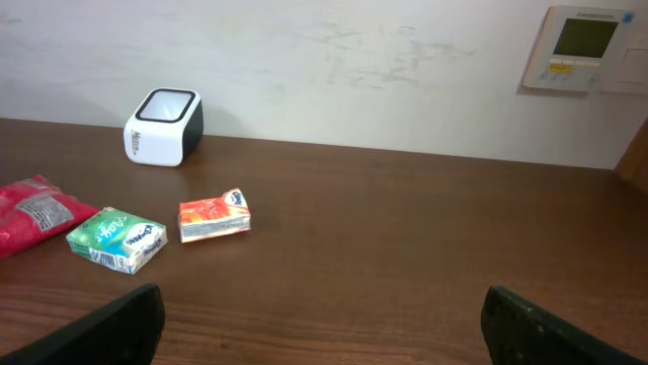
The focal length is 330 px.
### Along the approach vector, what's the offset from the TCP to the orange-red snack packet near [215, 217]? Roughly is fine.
Depth-wise, along the approach, the orange-red snack packet near [215, 217] lies in front of the fingers by 9 inches.

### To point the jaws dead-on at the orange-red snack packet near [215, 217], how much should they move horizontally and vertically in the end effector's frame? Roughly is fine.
The alignment correction needed for the orange-red snack packet near [215, 217] in the gripper's frame is 5 inches to the left and 4 inches down.

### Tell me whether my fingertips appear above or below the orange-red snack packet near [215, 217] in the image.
The fingertips appear below the orange-red snack packet near [215, 217] in the image.

